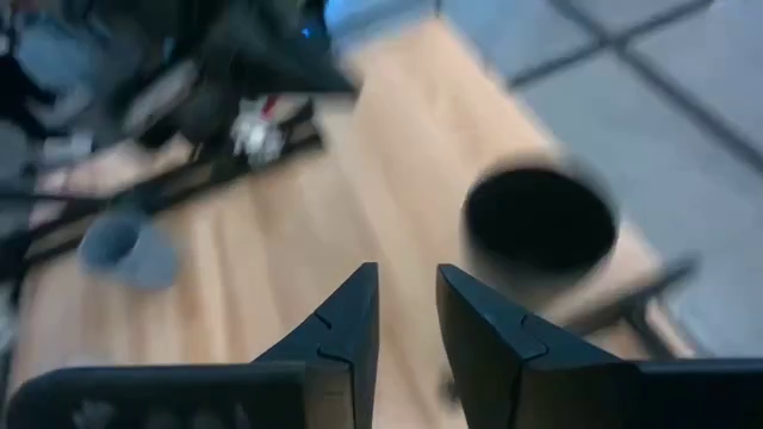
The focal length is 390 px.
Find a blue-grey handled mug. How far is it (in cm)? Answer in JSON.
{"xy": [125, 250], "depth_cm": 50.9}
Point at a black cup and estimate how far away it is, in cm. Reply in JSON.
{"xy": [541, 224], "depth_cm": 23.3}
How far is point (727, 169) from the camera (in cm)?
136.5
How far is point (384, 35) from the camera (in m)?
0.490
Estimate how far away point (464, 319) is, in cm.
8.5
